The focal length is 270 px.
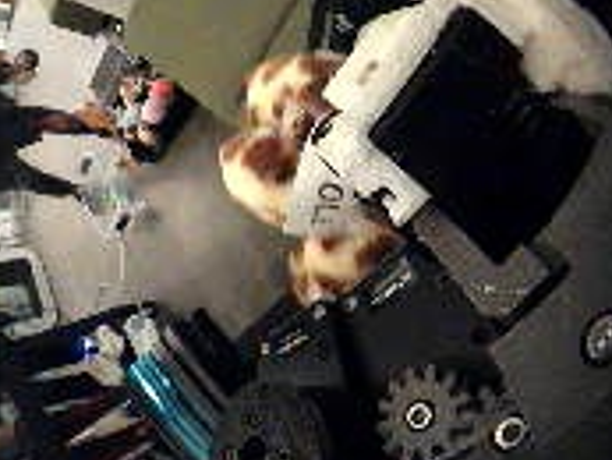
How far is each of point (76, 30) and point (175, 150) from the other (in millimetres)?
1359

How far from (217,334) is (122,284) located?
1.687 m

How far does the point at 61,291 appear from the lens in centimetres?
212.5

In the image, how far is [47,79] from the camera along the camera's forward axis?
1887mm

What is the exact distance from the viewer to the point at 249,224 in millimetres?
1032

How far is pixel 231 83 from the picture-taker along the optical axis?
1.482ft

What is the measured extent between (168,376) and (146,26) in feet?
2.656

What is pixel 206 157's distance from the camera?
1042 millimetres

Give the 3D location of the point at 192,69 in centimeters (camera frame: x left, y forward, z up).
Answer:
(24.0, 47.6, 35.1)

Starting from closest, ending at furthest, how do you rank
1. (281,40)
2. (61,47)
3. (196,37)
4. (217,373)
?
(217,373)
(281,40)
(196,37)
(61,47)

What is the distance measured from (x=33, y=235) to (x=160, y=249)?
295.9 cm

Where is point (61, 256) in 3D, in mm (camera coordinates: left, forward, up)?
(2314, 1956, -422)

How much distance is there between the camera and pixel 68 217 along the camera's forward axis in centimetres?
174.0

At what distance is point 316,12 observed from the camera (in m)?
0.235

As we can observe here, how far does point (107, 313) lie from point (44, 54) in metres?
3.776

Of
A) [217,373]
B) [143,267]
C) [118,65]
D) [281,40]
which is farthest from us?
[143,267]

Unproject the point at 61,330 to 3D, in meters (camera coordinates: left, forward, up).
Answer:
(1.000, 0.850, -0.528)

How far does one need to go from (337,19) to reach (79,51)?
2.841 meters

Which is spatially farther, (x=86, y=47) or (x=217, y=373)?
(x=86, y=47)

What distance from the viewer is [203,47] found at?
0.454 metres

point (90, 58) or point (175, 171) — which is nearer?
point (175, 171)

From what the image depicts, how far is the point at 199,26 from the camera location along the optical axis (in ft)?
1.456
